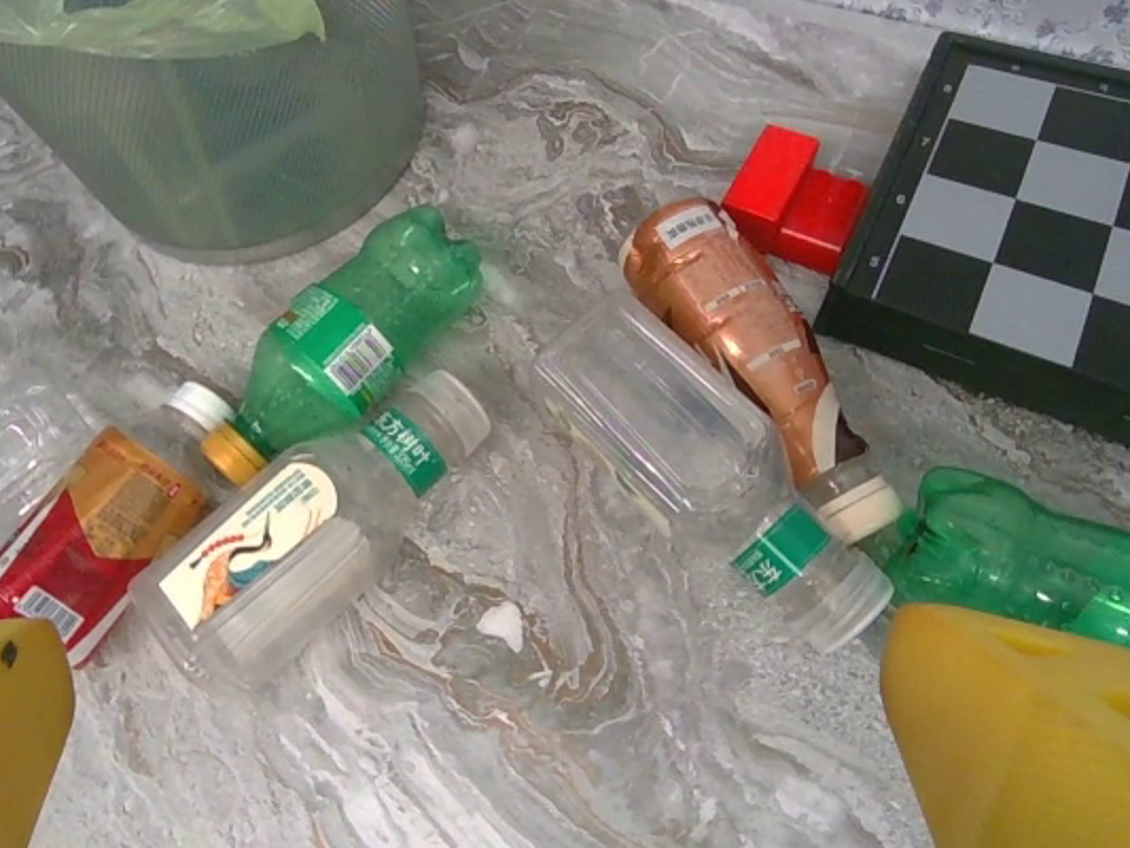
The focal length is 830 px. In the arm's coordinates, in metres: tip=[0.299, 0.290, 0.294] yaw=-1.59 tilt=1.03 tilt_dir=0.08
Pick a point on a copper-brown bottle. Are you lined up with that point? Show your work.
Copper-brown bottle: at (730, 308)
Spot straight below the gripper: (589, 815)
Error right in the picture ~ 0.080 m
Error up in the picture ~ 0.185 m
Picture right, in the arm's axes = (cos(yaw), sin(yaw)) = (cos(-1.59), sin(-1.59)) = (-0.019, -1.000)
Picture up, in the arm's axes = (-sin(yaw), cos(yaw)) = (1.000, -0.019)
Move = error right * picture right + error up * picture up = 0.080 * (-0.019, -1.000) + 0.185 * (1.000, -0.019) = (0.183, -0.084) m
New position = tip + move = (0.299, 0.290) + (0.183, -0.084) = (0.482, 0.206) m
Distance to move = sqrt(0.183**2 + (-0.084)**2) = 0.201 m
Lined up (within 0.02 m)? 0.201 >= 0.02, so no
